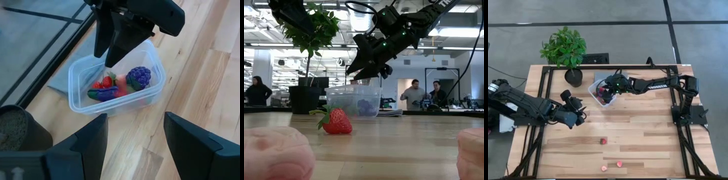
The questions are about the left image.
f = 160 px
- my fingertips and the dark purple berry at (139, 77): how far apart? Roughly is fine.
- Approx. 22 cm
